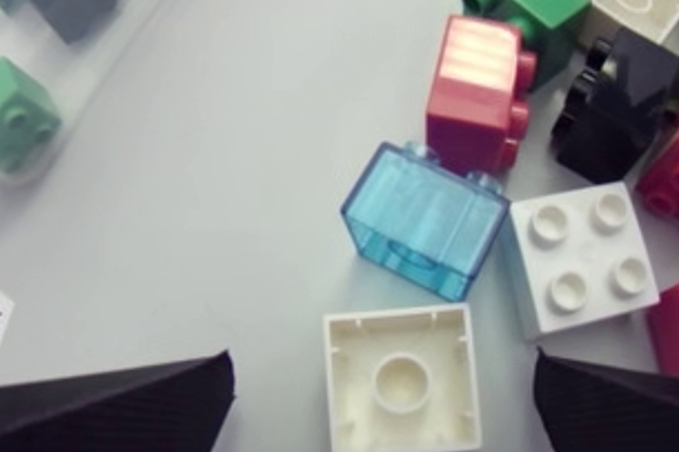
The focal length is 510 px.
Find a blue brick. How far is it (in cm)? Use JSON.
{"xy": [426, 219], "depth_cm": 10.3}
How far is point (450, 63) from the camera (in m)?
0.114
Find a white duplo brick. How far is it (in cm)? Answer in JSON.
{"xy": [401, 384], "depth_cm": 10.5}
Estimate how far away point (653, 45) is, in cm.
11.1
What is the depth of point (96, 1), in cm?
14.4
